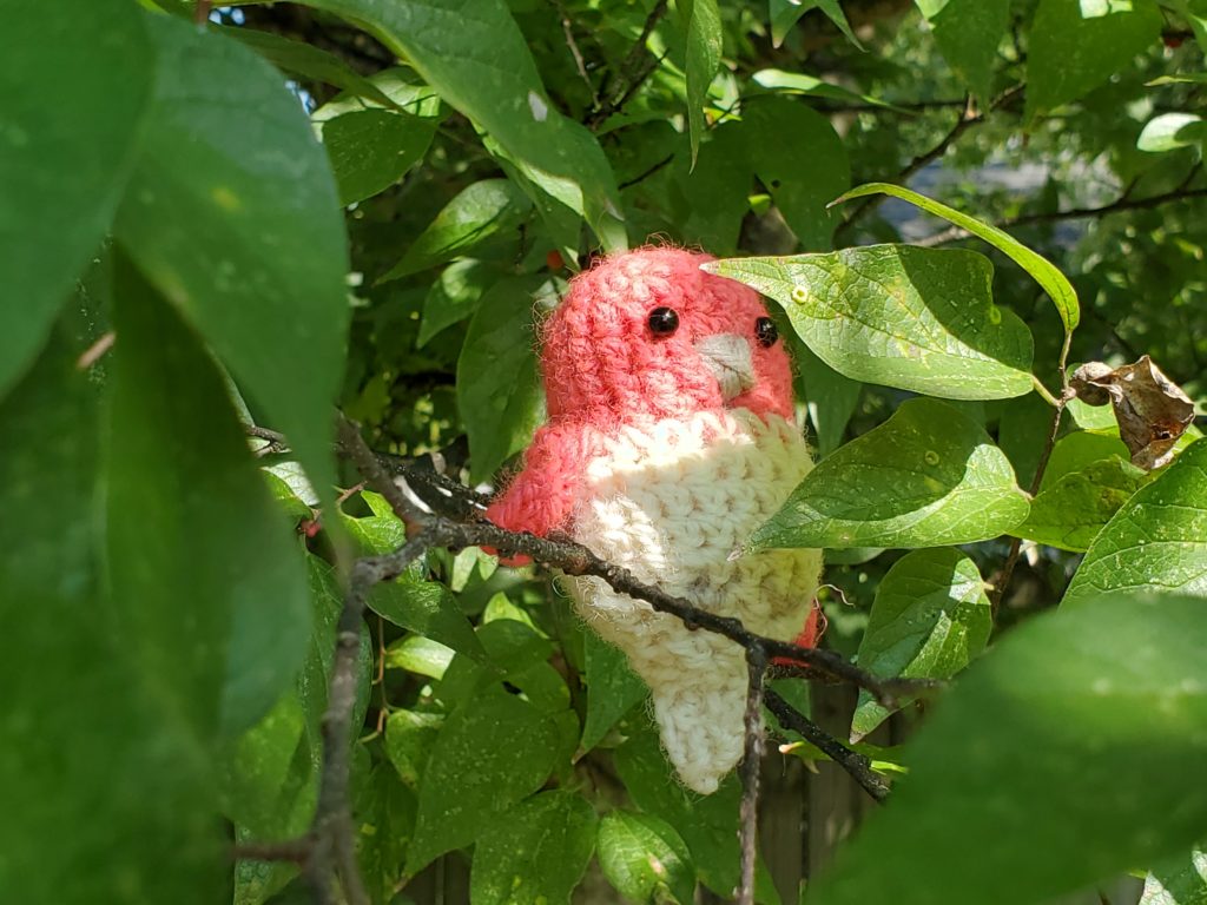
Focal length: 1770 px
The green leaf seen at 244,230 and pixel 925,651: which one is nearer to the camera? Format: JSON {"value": "green leaf seen at 244,230"}
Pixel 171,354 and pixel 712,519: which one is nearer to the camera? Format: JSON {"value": "pixel 171,354"}
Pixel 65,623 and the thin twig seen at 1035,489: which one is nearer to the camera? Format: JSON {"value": "pixel 65,623"}
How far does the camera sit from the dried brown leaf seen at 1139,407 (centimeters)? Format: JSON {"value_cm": 27.4}
